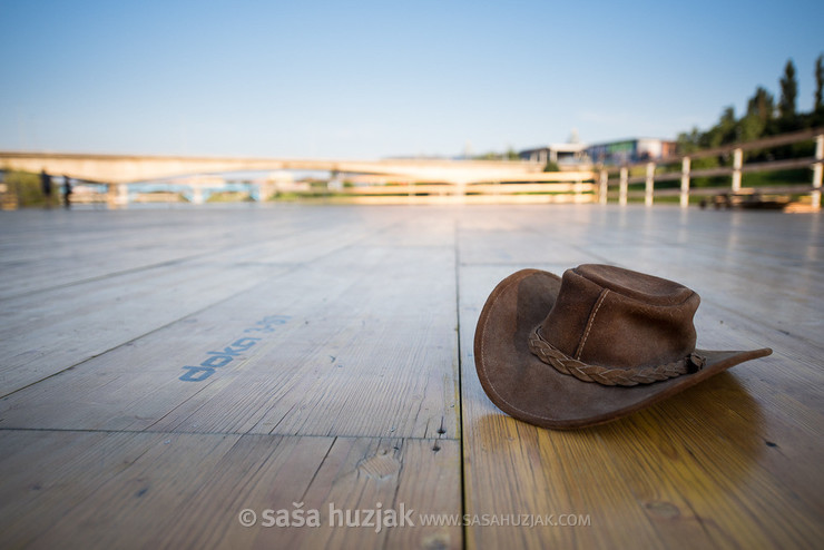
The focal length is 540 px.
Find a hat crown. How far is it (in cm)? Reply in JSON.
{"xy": [621, 317], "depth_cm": 62.6}
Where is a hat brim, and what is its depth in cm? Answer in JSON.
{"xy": [548, 383], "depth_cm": 64.9}
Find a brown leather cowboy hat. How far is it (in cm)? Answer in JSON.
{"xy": [590, 345], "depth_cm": 64.1}
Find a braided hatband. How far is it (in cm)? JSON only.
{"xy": [609, 373], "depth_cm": 62.0}
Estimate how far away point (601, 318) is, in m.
0.631
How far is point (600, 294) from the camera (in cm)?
63.3
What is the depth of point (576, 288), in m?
0.657
